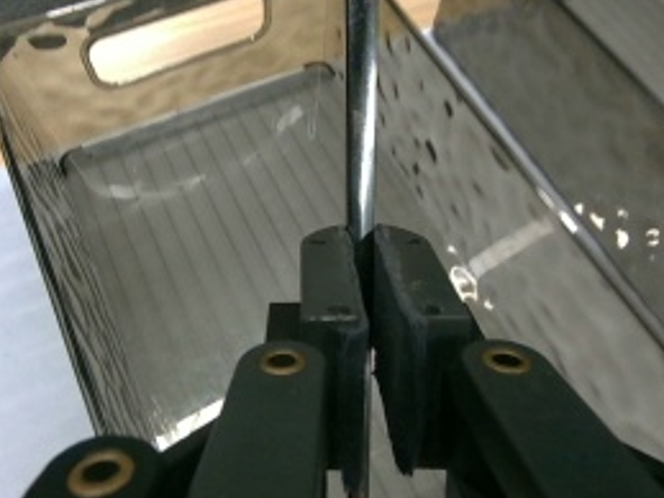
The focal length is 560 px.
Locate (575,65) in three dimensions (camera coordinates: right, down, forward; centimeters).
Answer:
(10.0, -7.6, 23.0)

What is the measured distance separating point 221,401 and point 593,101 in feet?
0.634

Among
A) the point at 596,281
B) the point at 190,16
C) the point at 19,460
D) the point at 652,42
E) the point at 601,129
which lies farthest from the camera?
the point at 652,42

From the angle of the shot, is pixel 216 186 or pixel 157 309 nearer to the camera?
pixel 157 309

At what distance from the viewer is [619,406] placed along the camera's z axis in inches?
7.56

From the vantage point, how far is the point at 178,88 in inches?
10.63

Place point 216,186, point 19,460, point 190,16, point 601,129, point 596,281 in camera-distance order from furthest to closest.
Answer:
point 190,16, point 216,186, point 601,129, point 19,460, point 596,281

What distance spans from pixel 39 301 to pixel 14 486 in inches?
2.86

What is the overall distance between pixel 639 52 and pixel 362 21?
300 mm

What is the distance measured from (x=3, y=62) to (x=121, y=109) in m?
0.060

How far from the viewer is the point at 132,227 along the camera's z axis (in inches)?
9.84

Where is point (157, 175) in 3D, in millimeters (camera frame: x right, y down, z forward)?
(-83, -35, 263)

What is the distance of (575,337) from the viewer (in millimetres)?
199

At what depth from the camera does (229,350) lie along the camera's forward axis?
228 mm

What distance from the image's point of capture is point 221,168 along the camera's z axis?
0.874 feet

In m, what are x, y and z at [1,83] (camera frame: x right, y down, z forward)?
(-0.128, -0.064, 0.208)

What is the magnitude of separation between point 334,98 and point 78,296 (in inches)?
6.52

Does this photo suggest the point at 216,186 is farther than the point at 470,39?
No

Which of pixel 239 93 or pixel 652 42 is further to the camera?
pixel 652 42

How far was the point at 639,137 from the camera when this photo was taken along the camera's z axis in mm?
215

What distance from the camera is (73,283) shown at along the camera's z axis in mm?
183

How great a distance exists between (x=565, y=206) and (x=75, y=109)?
23.6 cm

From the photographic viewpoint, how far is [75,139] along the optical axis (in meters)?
0.263
